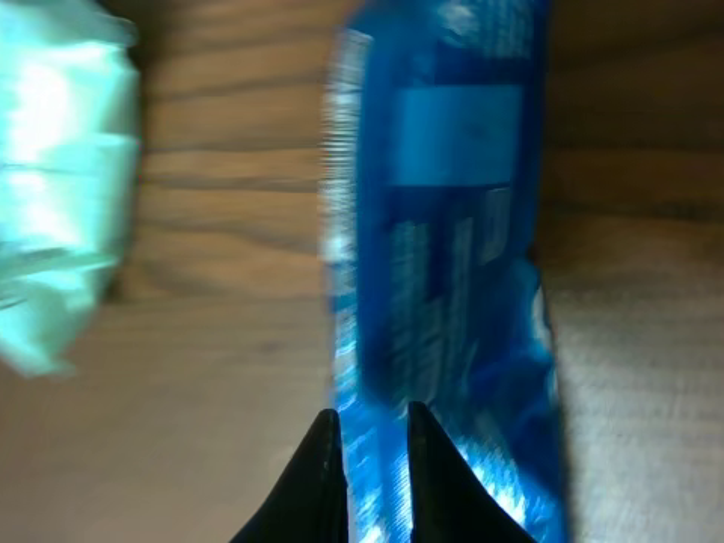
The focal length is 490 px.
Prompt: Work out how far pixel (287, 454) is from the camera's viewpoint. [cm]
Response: 16.0 centimetres.

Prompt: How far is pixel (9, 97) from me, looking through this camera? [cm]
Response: 12.7 centimetres.

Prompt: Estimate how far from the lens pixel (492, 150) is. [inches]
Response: 3.8 inches.

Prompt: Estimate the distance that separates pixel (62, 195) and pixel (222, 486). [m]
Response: 0.110 metres.

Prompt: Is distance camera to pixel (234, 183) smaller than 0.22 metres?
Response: Yes.

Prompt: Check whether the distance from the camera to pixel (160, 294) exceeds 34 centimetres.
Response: No.

